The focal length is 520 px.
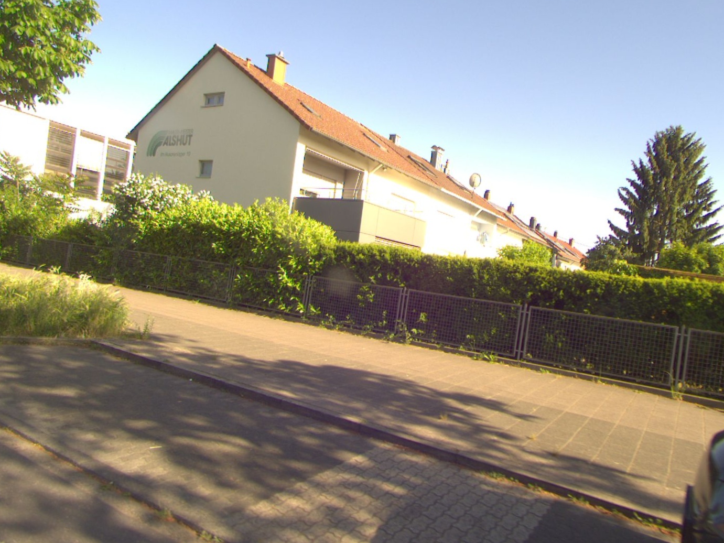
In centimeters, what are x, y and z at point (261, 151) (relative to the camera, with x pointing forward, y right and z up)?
(1966, -369, 427)

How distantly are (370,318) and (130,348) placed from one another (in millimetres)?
5068

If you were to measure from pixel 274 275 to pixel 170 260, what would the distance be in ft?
12.8

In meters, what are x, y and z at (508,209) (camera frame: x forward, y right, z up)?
(50.38, 14.52, 5.91)

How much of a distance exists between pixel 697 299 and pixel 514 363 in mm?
3067

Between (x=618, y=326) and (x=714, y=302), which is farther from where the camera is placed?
(x=618, y=326)

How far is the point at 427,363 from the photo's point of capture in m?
8.42

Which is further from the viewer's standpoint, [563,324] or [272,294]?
[272,294]

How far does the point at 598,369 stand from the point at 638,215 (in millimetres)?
41751

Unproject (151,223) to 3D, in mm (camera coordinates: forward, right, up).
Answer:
(15344, -5994, 1314)

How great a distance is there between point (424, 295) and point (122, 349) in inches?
220

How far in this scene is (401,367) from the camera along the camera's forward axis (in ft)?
25.8

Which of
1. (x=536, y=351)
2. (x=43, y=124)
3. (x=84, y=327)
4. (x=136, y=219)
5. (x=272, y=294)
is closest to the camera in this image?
(x=84, y=327)

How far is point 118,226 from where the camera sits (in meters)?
16.0

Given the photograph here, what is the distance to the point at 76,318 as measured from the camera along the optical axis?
7846 mm

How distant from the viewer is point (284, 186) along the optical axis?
18841 mm

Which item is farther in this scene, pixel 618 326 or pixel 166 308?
pixel 166 308

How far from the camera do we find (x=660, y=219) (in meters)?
45.6

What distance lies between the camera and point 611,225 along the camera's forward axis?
155ft

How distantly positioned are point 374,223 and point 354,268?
640 cm

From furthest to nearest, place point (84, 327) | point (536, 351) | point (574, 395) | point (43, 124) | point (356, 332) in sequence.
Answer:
point (43, 124)
point (356, 332)
point (536, 351)
point (84, 327)
point (574, 395)

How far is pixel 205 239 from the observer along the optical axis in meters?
13.9

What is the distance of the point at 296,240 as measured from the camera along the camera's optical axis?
39.9 ft
